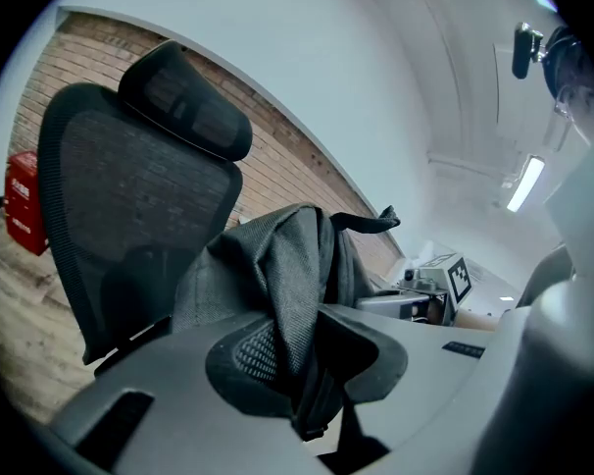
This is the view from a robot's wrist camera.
### Which is the more faraway one, pixel (260, 106) or pixel (289, 302)?
Pixel (260, 106)

### how far between pixel (289, 302) and pixel (381, 326)
About 2.1 inches

### Which is the far one, pixel (338, 210) or pixel (279, 105)?
Pixel (338, 210)

### How far does pixel (302, 255) lie from the point of view of this shot?
About 3.9 inches

